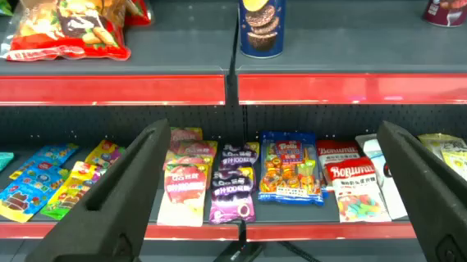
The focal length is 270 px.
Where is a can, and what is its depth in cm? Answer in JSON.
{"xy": [262, 2], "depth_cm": 32.9}
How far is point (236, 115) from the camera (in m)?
0.776
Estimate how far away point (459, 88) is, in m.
0.355
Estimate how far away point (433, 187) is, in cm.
8.8
